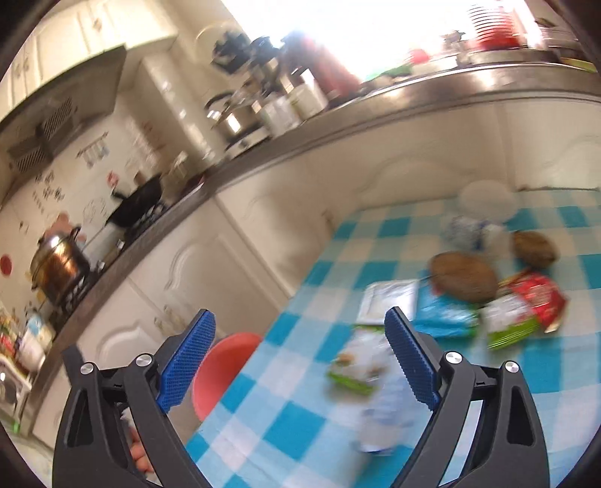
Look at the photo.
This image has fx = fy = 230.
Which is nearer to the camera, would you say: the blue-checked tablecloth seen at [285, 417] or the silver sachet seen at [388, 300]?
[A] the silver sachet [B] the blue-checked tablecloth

[B]

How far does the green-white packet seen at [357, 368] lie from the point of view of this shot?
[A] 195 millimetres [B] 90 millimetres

[A]

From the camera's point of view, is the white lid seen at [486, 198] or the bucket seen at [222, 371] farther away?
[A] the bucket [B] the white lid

[A]

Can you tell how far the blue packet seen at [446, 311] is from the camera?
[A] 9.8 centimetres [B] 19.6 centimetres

[B]

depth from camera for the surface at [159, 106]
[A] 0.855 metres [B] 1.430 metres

[A]

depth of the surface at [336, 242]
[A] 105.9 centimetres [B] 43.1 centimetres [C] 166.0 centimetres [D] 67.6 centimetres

[B]

